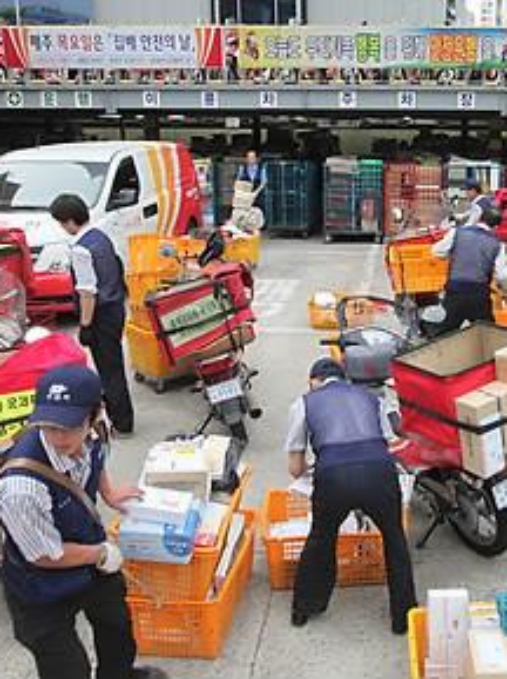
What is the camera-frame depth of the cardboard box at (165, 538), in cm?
379.7
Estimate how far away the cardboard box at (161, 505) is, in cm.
381.3
